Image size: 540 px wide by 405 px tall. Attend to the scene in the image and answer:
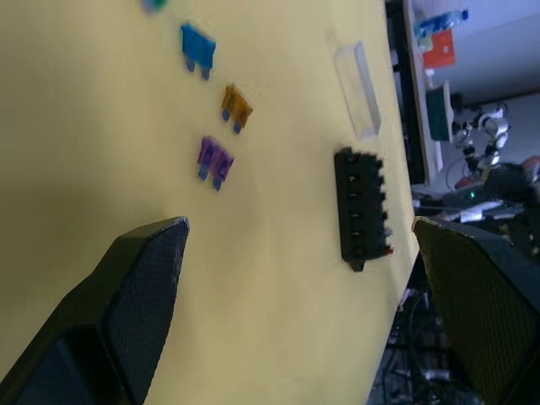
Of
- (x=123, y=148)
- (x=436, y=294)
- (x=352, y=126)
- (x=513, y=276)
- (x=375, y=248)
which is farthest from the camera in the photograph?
(x=352, y=126)

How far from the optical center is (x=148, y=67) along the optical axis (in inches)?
4.82

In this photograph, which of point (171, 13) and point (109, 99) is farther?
point (171, 13)

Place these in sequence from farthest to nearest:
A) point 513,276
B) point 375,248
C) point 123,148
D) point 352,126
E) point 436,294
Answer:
point 352,126, point 375,248, point 123,148, point 436,294, point 513,276

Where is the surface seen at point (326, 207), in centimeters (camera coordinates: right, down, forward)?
(4.4, 0.4, 25.9)

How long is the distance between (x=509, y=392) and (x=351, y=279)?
9.30 inches

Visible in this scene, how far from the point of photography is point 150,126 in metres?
0.12

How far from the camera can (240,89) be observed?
172 mm

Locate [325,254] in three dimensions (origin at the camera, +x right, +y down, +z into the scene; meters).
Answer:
(0.042, 0.039, 0.248)

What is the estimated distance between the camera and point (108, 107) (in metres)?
0.11

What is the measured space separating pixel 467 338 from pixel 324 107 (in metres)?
0.23

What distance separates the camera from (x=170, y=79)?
0.13m

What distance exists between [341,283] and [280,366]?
0.11m

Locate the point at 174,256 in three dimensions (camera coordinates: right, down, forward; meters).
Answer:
(-0.026, 0.015, 0.089)

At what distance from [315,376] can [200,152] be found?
16.3 cm

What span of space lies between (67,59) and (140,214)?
51 millimetres

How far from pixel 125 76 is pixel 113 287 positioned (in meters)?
0.08

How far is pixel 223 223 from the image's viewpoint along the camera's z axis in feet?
0.49

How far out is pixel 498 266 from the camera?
6.5cm

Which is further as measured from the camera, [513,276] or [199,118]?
[199,118]

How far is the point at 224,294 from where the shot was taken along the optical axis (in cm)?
14.2

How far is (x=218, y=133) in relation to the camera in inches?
6.01

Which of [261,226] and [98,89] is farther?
[261,226]
